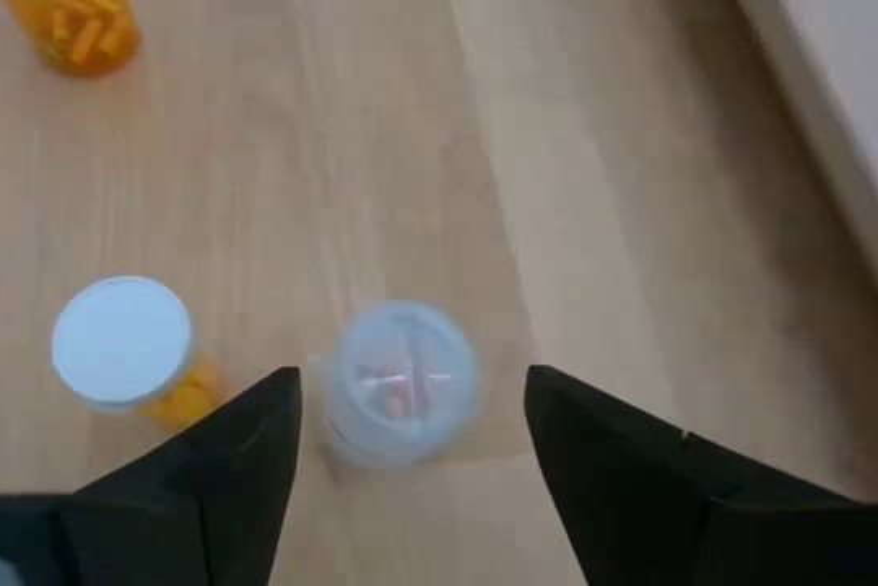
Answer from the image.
1. The gripper tips — how far from the orange bottle near [130, 345]?
Approximately 57 mm.
